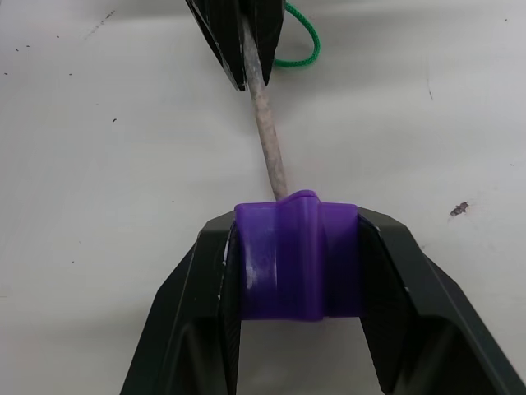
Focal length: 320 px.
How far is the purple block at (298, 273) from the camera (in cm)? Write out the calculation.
Real size ~ 2.9 cm
Edge pixels: (295, 193), (300, 319)
Apparent size = sqrt((300 - 295)**2 + (319 - 193)**2) = 126 px
Distance = focal length * real size / apparent size = 320 * 2.9 / 126 = 7.4 cm
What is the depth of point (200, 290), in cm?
6.3
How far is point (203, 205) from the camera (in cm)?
10.9
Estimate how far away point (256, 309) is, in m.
0.077
